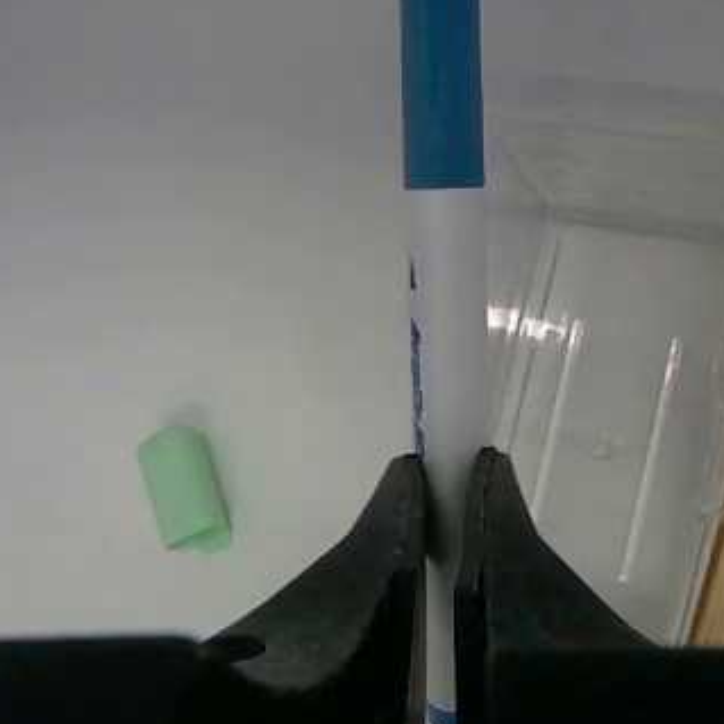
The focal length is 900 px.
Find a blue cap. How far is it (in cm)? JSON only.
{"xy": [441, 7], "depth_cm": 13.4}
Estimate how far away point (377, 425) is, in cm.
30.4
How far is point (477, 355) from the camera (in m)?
0.139
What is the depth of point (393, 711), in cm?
6.8
